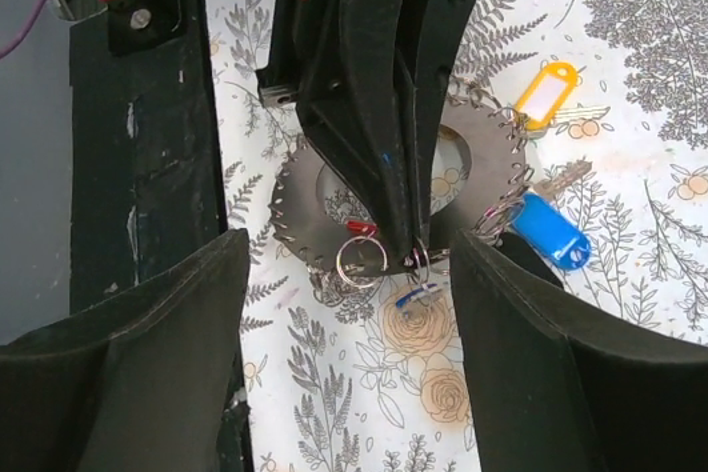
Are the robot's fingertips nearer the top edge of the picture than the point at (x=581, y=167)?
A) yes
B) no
B)
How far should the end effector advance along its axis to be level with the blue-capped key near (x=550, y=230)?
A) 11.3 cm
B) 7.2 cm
B)
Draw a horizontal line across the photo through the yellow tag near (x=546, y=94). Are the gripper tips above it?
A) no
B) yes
A)
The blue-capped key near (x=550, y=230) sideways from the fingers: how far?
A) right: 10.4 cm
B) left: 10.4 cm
A)
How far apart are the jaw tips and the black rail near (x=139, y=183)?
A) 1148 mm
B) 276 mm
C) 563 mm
B)
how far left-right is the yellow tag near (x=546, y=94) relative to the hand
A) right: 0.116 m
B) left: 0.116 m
A)
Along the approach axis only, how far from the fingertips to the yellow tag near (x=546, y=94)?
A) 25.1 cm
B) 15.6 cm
B)
